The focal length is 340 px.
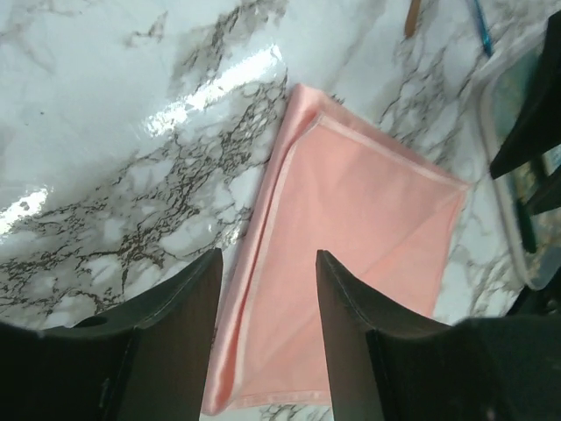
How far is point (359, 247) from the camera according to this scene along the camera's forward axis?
313mm

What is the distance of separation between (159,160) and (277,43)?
4.85 inches

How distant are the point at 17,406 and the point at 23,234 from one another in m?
0.181

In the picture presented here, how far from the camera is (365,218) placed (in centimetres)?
31.3

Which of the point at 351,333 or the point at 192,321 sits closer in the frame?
the point at 351,333

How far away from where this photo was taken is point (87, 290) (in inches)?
7.97

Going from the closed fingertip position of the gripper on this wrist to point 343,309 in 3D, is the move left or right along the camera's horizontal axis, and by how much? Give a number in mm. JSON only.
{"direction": "right", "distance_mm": 21}

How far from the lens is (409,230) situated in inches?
13.64

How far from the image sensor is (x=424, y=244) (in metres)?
0.361

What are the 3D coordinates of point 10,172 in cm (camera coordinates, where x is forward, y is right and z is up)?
(17.9, -14.3, 2.2)

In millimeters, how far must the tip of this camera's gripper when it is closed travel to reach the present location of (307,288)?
146

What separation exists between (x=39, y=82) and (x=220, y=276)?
149 mm

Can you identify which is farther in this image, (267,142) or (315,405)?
(315,405)

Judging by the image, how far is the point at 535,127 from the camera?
0.267 metres

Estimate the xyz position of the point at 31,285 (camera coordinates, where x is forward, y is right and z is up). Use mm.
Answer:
(188, -139, -39)

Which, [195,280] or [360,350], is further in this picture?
[195,280]

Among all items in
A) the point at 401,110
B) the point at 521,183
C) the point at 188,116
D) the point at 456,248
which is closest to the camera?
the point at 188,116

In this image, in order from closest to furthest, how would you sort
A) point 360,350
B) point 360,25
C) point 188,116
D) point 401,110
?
1. point 360,350
2. point 188,116
3. point 360,25
4. point 401,110

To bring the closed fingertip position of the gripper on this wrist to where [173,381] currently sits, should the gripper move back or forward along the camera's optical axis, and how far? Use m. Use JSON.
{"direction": "back", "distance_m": 0.067}

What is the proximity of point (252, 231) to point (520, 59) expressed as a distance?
410 millimetres

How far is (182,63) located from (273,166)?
9.2 centimetres

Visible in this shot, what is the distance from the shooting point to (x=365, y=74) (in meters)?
0.298

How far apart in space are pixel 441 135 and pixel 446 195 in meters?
0.065

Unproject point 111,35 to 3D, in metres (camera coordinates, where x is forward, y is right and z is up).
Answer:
(0.197, -0.099, 0.104)

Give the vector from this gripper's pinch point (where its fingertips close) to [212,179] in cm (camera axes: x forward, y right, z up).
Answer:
(8.7, -4.2, 4.3)

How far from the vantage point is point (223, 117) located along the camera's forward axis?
0.775 ft

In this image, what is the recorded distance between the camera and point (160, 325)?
75 millimetres
